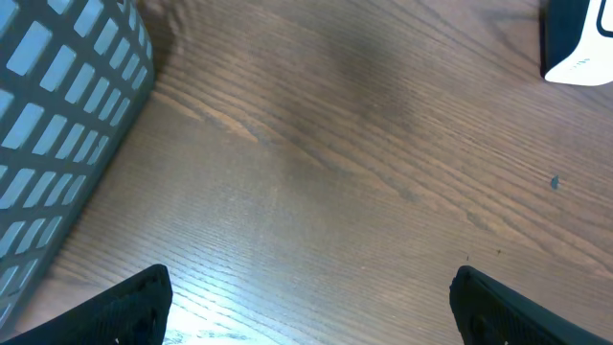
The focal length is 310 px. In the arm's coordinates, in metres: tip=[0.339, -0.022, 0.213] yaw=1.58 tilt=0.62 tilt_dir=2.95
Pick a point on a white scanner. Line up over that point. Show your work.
White scanner: at (577, 43)
Going straight down, the gripper lands at: (274, 239)
Offset right in the image ≈ 0.307 m
Offset up in the image ≈ 0.206 m
Image right, in the arm's axes = (cos(yaw), sin(yaw)) = (cos(1.58), sin(1.58)) = (-0.009, 1.000)
Image up, in the arm's axes = (-sin(yaw), cos(yaw)) = (-1.000, -0.009)
Move = offset right * image right + offset up * image up = 0.307 * (-0.009, 1.000) + 0.206 * (-1.000, -0.009) = (-0.209, 0.305) m
Goal = tip + move = (0.339, -0.022) + (-0.209, 0.305) = (0.130, 0.283) m
Length of the move = sqrt((-0.209)^2 + 0.305^2) = 0.370 m
Already lined up (within 0.02 m)? 0.370 >= 0.02, so no
